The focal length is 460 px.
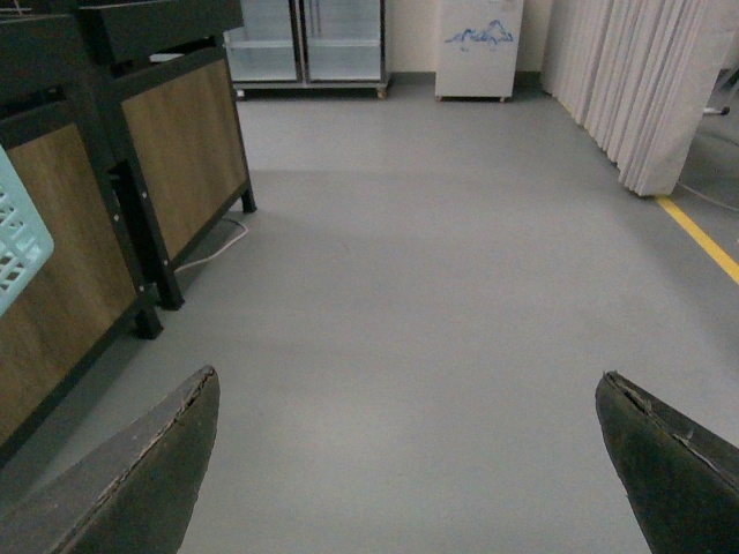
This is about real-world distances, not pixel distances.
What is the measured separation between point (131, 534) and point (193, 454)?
0.018m

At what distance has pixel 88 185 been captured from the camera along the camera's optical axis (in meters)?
0.956

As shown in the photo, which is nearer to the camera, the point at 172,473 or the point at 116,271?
the point at 172,473

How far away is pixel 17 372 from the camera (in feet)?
2.591

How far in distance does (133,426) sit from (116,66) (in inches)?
48.89

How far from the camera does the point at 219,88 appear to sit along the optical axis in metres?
1.507

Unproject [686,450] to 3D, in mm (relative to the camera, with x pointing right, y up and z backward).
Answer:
(52, -27, -74)

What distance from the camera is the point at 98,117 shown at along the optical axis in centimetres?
97.6

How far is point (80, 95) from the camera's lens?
3.028 feet

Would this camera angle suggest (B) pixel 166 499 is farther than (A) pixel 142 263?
No

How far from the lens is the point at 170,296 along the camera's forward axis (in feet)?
4.065

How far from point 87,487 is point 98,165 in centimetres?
110.3

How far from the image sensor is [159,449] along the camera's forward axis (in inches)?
2.94

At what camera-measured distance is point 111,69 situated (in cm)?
105.3

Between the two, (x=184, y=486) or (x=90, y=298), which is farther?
(x=90, y=298)

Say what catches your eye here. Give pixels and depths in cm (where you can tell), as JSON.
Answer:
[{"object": "basket", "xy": [19, 244], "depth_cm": 57.2}, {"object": "pale curtain", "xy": [628, 80]}, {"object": "white appliance", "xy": [480, 45]}]

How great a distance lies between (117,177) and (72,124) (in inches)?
6.79

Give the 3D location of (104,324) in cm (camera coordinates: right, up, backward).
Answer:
(-58.7, -9.4, -101.0)
